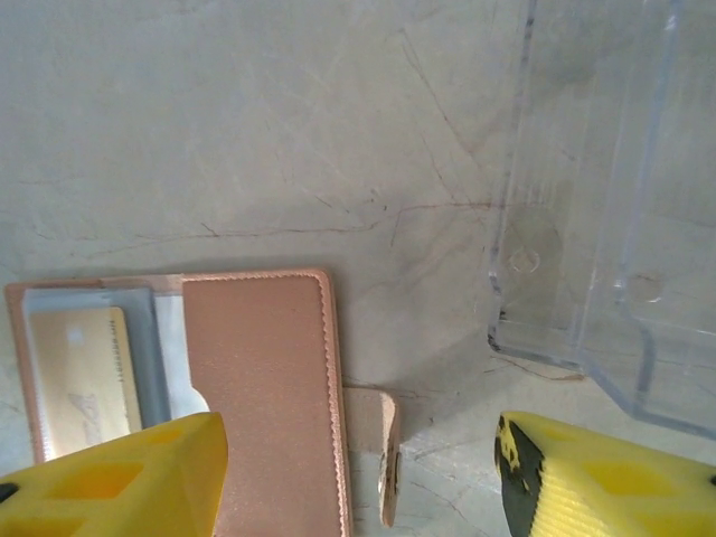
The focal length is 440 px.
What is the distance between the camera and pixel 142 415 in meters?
0.174

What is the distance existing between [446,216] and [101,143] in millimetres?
141

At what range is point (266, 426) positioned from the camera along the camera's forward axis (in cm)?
16.0

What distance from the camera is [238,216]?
156 mm

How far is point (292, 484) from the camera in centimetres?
15.9

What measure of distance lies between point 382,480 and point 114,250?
0.136 meters

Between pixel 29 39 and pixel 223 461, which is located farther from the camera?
pixel 29 39

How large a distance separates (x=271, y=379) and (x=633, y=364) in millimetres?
113

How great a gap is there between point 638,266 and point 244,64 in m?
0.136

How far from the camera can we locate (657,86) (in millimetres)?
108

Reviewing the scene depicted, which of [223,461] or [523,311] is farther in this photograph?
[523,311]

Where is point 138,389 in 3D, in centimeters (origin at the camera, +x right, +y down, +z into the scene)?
(-8.6, 4.8, 17.5)

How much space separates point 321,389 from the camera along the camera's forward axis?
151 millimetres

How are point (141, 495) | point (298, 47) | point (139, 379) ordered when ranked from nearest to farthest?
point (141, 495) → point (298, 47) → point (139, 379)

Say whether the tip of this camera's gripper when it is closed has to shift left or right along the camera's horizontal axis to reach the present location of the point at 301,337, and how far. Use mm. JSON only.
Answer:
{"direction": "left", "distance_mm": 19}

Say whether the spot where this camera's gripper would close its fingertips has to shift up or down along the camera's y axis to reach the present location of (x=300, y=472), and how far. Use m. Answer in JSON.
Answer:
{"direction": "down", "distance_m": 0.038}

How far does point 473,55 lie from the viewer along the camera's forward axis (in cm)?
12.3

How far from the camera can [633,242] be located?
11.4 cm

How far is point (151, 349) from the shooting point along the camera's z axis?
174 millimetres

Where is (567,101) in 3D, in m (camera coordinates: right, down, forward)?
(0.057, -0.045, 0.116)

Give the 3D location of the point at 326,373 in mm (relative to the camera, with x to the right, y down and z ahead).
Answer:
(-9, 35, 150)

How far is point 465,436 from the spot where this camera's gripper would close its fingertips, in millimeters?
56

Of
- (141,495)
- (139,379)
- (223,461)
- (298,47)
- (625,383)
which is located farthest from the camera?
(139,379)

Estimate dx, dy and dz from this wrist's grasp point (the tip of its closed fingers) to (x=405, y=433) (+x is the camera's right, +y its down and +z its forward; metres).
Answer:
(0.016, 0.018, 0.049)

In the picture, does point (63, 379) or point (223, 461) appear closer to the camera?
point (223, 461)

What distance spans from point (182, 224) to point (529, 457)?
0.139 m

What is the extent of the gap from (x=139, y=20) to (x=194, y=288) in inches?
4.01
